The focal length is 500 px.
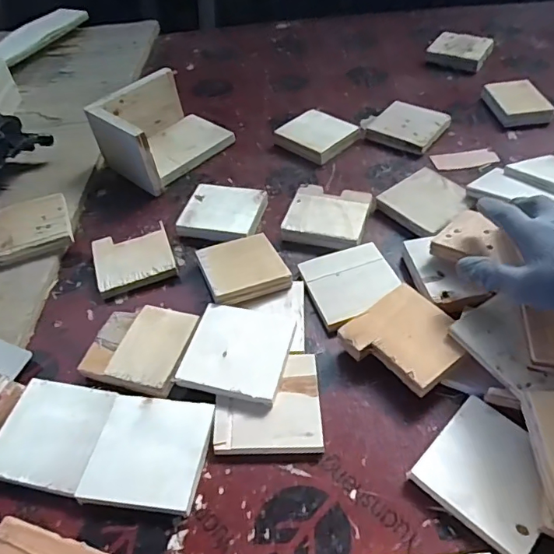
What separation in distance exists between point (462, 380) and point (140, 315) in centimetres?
30.9

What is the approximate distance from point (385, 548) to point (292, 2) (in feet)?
6.730

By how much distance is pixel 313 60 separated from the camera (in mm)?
908

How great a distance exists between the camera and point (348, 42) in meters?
0.951

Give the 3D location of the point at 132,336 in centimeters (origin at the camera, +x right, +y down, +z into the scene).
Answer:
(-14.0, 5.8, 48.6)

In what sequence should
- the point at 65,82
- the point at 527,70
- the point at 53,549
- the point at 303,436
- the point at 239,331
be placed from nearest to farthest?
the point at 53,549, the point at 303,436, the point at 239,331, the point at 527,70, the point at 65,82

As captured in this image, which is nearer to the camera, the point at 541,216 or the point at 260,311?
the point at 541,216

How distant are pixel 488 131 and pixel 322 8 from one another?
62.38 inches

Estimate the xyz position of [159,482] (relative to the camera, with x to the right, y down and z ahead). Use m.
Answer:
(-0.092, 0.161, 0.394)

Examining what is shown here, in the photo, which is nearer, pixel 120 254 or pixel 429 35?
pixel 120 254

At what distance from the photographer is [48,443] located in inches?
16.52

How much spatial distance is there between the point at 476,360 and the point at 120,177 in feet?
1.711

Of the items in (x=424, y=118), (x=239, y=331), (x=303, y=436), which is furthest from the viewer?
(x=424, y=118)

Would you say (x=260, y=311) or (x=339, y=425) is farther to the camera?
(x=260, y=311)

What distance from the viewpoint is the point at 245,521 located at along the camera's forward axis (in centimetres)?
37.8

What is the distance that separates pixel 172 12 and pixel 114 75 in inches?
45.68

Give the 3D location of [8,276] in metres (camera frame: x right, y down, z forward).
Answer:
(-0.308, 0.000, 0.577)

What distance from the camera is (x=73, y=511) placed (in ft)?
1.285

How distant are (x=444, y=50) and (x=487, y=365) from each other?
0.621 meters

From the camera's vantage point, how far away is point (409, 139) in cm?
68.7

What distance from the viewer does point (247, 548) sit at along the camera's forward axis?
14.40 inches

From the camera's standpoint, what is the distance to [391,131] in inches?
27.55

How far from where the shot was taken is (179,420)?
428 millimetres
